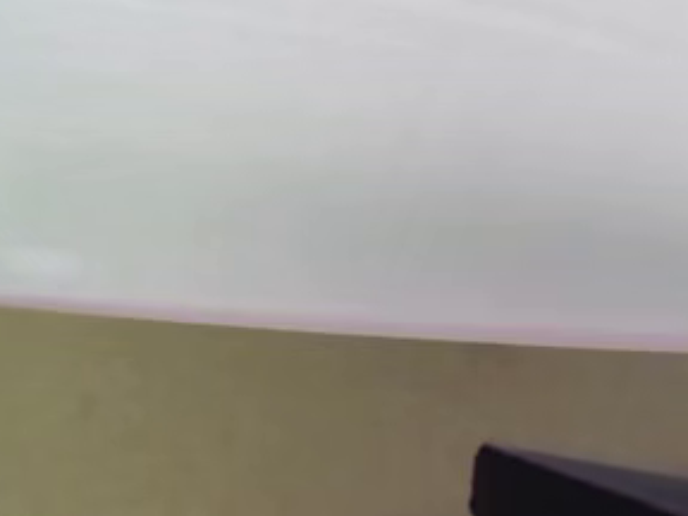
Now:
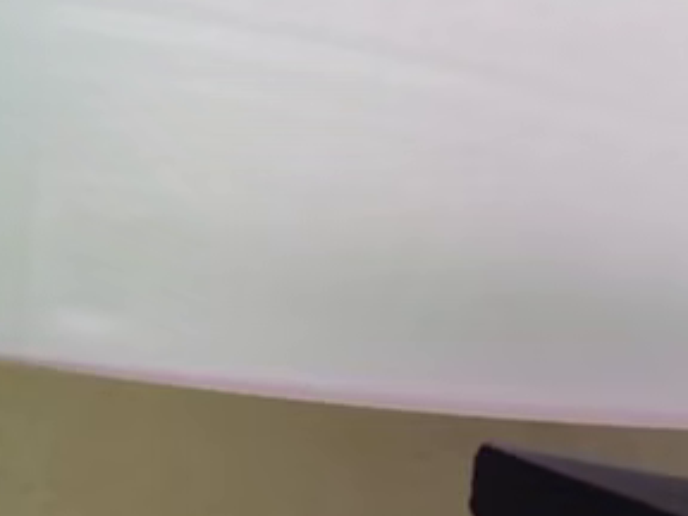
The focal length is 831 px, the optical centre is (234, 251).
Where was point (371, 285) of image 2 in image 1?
[302, 202]
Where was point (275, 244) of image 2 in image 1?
[197, 161]
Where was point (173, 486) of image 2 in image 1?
[98, 423]
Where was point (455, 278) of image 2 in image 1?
[392, 193]
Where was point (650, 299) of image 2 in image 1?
[603, 216]
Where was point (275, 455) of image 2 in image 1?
[207, 386]
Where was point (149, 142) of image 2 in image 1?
[55, 54]
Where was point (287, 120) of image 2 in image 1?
[203, 25]
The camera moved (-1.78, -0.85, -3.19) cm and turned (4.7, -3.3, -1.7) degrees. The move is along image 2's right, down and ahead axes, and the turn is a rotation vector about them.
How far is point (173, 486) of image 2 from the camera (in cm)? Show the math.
Match in image 1: (98, 423)
Lens distortion: too large to triangulate
Estimated depth ≈ 49.6 cm
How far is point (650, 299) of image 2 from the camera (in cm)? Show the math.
Match in image 1: (603, 216)
Lens distortion: too large to triangulate
Estimated depth ≈ 54.7 cm
